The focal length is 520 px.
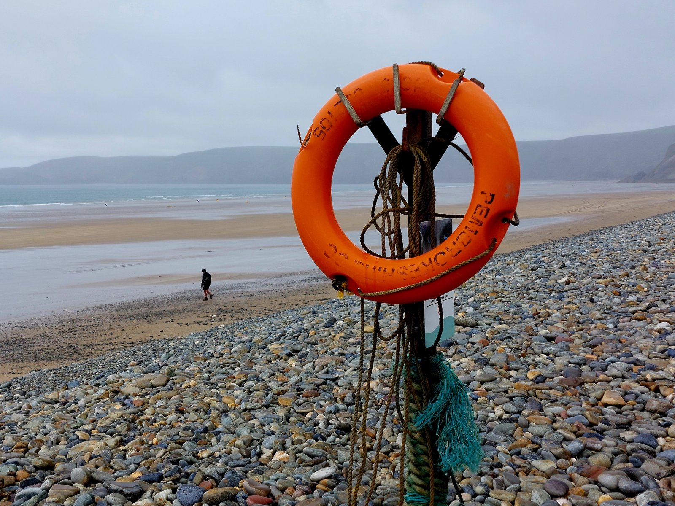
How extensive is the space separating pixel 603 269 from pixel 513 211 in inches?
201

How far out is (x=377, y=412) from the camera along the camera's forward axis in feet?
10.9

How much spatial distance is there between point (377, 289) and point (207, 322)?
20.1ft

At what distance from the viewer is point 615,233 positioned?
36.8 feet

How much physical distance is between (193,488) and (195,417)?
3.05 ft

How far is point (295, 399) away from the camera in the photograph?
11.8 feet

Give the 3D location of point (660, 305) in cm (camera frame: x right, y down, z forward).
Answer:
(281, 46, 455)

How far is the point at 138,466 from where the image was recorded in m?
2.80

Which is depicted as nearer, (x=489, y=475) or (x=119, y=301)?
(x=489, y=475)

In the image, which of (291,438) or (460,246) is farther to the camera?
(291,438)

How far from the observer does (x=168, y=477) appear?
265 cm

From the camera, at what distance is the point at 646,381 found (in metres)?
3.17

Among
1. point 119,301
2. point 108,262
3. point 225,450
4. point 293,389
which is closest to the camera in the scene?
point 225,450

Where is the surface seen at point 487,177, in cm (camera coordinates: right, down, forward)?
(56, -28, 195)

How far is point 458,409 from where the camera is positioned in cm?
218

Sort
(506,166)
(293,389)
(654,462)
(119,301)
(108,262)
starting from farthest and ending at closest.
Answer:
(108,262) → (119,301) → (293,389) → (654,462) → (506,166)

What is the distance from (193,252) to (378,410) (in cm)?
1234

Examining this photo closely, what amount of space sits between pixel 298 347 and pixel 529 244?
9.86m

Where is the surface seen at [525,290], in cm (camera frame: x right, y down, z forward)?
(212, 42, 588)

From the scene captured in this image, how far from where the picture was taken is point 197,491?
249cm

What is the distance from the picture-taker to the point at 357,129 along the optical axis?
221 cm

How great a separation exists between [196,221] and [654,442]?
78.4ft
